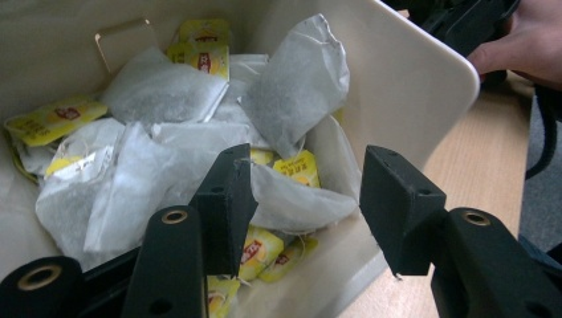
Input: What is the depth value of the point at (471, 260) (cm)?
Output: Around 5.7 cm.
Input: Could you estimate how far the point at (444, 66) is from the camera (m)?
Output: I'd estimate 0.092 m.
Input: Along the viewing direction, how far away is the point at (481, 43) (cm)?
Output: Estimated at 19.0 cm.
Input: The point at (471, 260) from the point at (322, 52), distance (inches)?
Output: The distance is about 3.5 in.
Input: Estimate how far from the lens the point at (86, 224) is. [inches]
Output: 3.7 in.
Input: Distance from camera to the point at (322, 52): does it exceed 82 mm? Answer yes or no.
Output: yes
